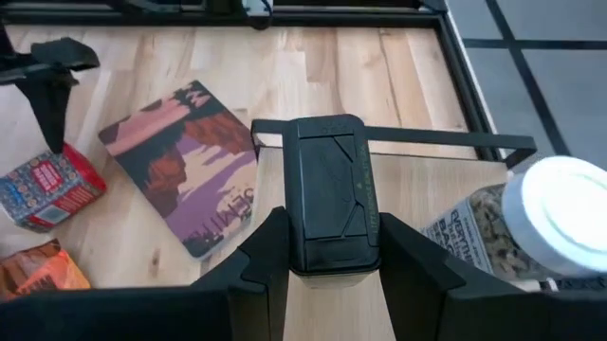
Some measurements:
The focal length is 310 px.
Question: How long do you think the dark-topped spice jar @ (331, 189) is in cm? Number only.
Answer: 5.5

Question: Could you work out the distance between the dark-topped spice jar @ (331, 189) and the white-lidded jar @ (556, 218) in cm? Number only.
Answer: 8.2

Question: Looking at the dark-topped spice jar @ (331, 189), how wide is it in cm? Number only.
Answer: 3.0

